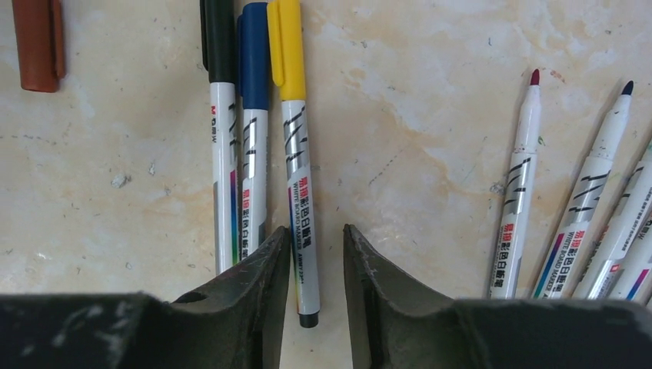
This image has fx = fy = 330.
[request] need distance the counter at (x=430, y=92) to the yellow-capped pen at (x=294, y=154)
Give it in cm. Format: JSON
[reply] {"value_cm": 6.6}
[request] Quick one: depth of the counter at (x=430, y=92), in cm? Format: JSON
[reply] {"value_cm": 14.6}
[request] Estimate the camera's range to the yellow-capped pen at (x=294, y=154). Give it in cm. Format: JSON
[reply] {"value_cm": 13.8}
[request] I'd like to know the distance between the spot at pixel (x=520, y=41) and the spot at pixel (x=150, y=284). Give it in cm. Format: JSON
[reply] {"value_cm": 20.0}
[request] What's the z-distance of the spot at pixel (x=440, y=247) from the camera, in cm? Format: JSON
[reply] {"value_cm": 15.5}
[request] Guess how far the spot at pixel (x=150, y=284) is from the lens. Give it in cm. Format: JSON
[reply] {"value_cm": 15.2}
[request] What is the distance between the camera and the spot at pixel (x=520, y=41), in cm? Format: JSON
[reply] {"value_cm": 14.5}
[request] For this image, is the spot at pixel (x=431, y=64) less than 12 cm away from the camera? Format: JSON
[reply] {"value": false}
